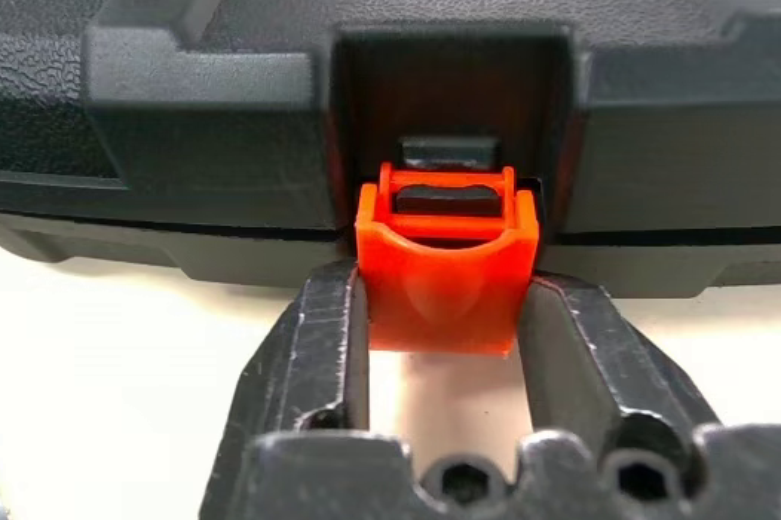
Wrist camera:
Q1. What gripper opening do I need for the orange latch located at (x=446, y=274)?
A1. 2.7 cm.

